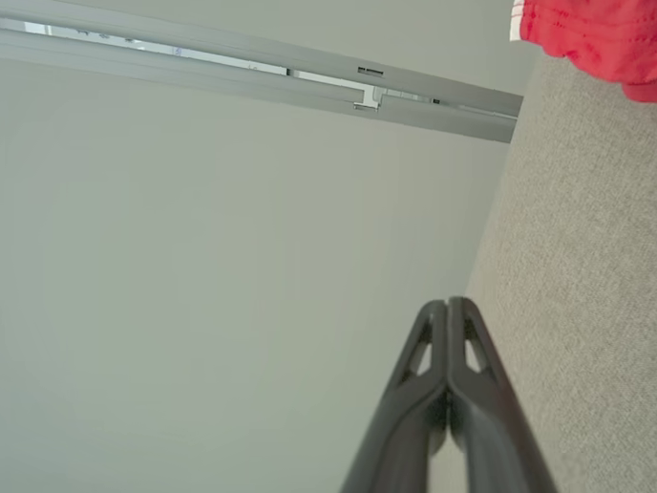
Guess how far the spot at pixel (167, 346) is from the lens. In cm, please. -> About 89.3 centimeters from the camera.
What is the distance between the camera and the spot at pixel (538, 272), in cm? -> The depth is 27.4 centimeters.
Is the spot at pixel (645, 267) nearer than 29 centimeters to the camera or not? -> Yes
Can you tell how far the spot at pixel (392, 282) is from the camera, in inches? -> The spot at pixel (392, 282) sits about 32.7 inches away.
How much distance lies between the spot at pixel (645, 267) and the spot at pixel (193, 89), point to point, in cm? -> My estimate is 63.2 centimeters.
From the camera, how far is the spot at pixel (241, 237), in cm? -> Depth: 78.9 centimeters.
